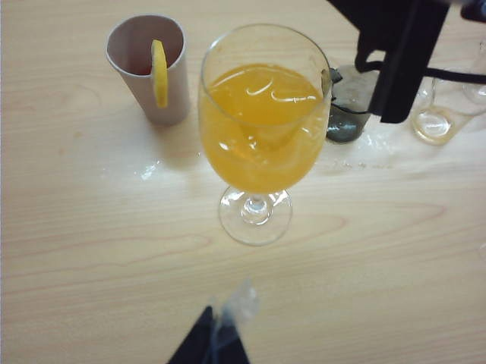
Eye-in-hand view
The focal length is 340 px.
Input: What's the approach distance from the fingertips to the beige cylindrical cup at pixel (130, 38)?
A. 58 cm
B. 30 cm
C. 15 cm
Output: B
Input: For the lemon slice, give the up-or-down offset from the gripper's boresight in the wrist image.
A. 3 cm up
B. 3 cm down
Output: A
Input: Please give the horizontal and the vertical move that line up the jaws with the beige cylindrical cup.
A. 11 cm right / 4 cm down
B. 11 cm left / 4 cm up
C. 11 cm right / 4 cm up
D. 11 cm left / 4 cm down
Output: B
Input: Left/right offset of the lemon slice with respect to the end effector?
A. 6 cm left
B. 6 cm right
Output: A
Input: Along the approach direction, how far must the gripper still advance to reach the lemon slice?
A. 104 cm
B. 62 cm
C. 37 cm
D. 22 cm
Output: D
